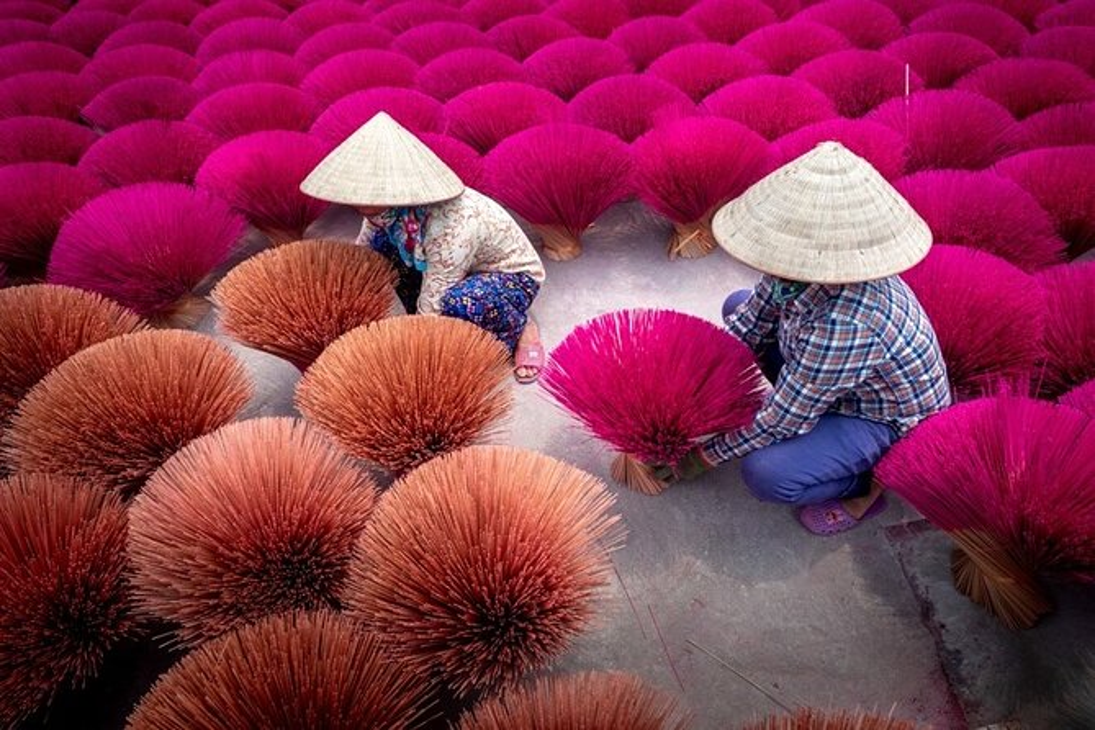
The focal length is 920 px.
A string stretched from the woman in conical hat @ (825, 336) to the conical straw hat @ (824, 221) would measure 0.22 m.
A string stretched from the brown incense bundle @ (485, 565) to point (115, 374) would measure 0.97 m.
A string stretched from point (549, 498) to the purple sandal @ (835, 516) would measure 0.75 m.
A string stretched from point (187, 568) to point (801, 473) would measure 1.22 m.
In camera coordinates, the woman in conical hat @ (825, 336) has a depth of 1.79 m.
